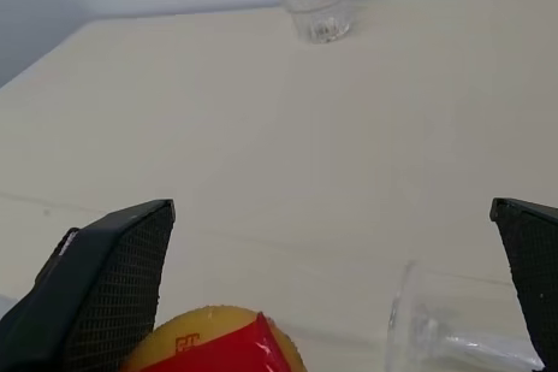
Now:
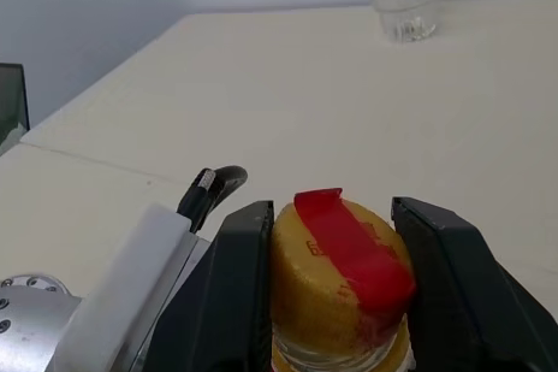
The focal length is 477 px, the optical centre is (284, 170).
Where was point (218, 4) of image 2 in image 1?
[121, 8]
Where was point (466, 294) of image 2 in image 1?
on the gripper
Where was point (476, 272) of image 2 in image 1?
on the gripper
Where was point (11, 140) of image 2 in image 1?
out of view
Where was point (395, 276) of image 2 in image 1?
on the gripper
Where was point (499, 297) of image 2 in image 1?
on the gripper
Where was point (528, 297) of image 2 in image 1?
on the gripper
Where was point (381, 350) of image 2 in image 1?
on the gripper
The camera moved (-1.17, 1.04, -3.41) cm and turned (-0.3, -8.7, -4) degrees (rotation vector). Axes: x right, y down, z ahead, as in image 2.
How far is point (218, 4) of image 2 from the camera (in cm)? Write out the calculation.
Same point in image 1: (121, 8)
Lens distortion: small
Without the rotation = (121, 8) rotated by (0.3, 8.7, 4) degrees = (209, 3)
Disparity in x = 209 - 218 = -9 px, too small to triangulate
Depth by eye ~ 82.7 cm
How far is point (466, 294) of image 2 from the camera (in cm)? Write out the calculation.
Same point in image 1: it moves with the camera, so can't triangulate
Depth by eye ~ 6.4 cm
